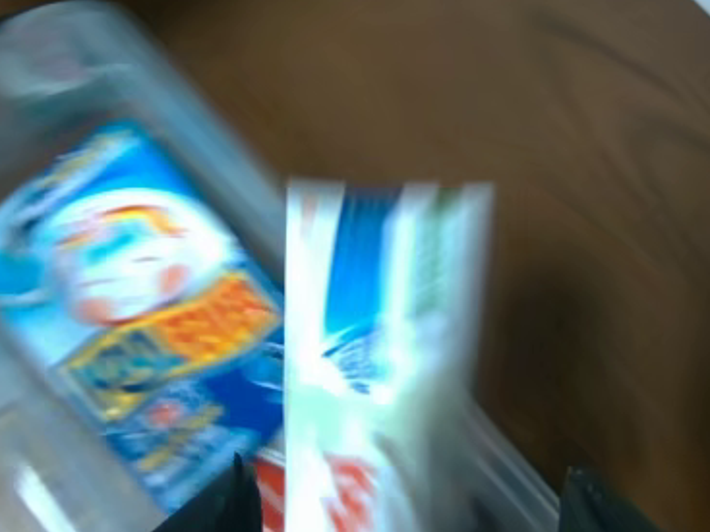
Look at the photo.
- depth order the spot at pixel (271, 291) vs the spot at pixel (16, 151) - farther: The spot at pixel (16, 151).
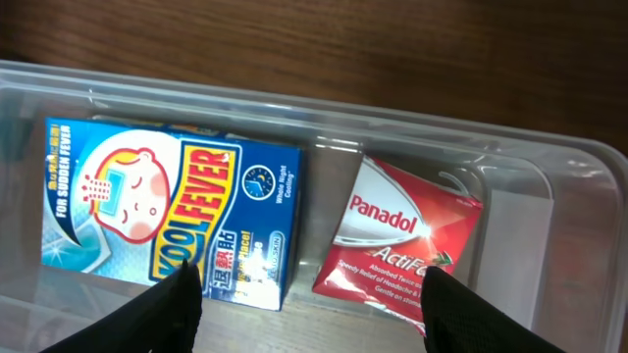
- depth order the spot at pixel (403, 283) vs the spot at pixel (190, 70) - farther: The spot at pixel (190, 70).
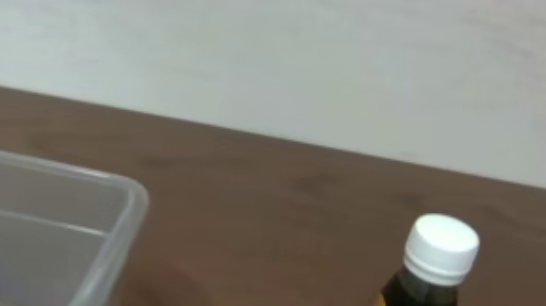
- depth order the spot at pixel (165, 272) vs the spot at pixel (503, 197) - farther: The spot at pixel (503, 197).
